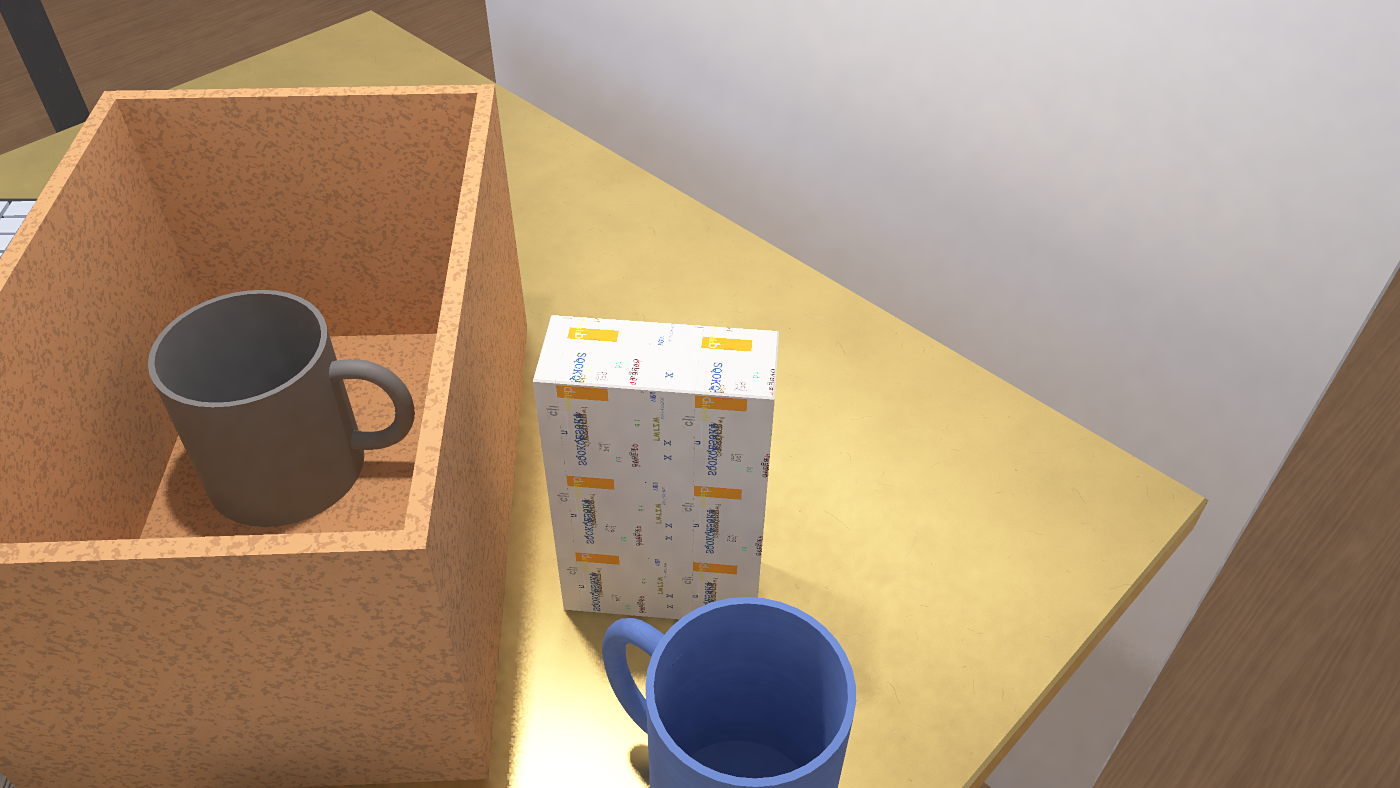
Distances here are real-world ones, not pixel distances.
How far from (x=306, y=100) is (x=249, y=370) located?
0.494 feet

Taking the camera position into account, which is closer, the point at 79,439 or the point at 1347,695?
the point at 79,439

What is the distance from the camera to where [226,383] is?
0.606 m

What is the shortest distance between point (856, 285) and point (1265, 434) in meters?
0.334

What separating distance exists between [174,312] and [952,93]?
1.678 ft

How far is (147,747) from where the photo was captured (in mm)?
457

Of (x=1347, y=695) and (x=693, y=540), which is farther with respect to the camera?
(x=1347, y=695)

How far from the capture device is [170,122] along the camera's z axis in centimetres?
57.8

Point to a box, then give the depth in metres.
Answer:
(655, 461), 0.467 metres

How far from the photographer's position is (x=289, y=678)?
0.425 m

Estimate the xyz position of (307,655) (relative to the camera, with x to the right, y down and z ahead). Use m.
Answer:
(-0.146, 0.098, 0.414)

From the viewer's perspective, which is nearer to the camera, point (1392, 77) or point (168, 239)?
point (1392, 77)

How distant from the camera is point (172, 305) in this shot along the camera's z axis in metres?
0.627

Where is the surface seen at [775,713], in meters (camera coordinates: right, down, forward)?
(0.033, 0.138, 0.477)

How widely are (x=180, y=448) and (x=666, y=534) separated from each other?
304mm

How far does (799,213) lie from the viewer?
928 mm

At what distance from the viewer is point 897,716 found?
1.693 feet

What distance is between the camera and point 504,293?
23.44 inches
